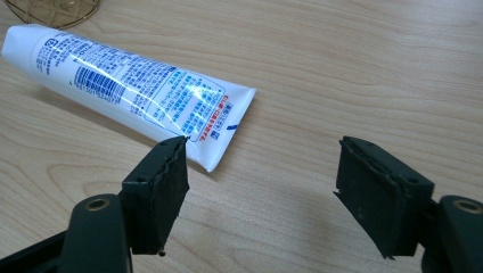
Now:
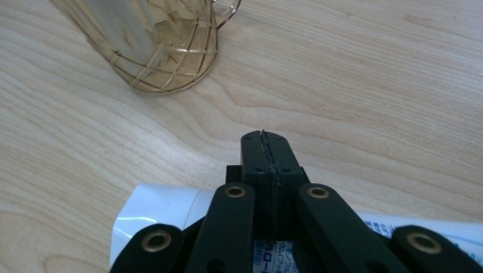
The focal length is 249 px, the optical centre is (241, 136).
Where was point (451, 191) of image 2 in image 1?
[224, 63]
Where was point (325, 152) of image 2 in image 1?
[153, 52]
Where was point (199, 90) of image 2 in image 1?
[80, 27]
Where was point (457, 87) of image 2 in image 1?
[246, 15]
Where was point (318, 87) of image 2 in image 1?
[160, 20]
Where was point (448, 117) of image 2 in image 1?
[235, 29]
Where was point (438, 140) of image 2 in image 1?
[225, 40]
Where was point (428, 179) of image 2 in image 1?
[213, 58]
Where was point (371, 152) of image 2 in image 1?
[183, 49]
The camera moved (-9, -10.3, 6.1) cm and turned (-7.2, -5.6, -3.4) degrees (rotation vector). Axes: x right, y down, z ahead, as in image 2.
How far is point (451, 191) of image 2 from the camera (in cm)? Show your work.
Same point in image 1: (224, 63)
Lens distortion: small
Without the rotation = (224, 63) rotated by (7.2, 5.6, 3.4) degrees = (254, 27)
Parallax in x = 254 - 451 = -197 px
Pixels from centre = 254 - 241 = 13 px
Depth = (focal length * move right - pixels from centre * move ahead) / parallax = (249 * (-9) - 13 * 6.1) / (-197) = (-2241 - 79.3) / (-197) = -2320.3 / (-197) = 11.8 cm
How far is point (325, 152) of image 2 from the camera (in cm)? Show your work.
Same point in image 1: (153, 52)
Lens distortion: small
Without the rotation = (153, 52) rotated by (7.2, 5.6, 3.4) degrees = (182, 14)
Parallax in x = 182 - 325 = -143 px
Pixels from centre = 182 - 241 = -59 px
Depth = (focal length * move right - pixels from centre * move ahead) / parallax = (249 * (-9) - (-59) * 6.1) / (-143) = (-2241 - (-359.9)) / (-143) = -1881.1 / (-143) = 13.2 cm
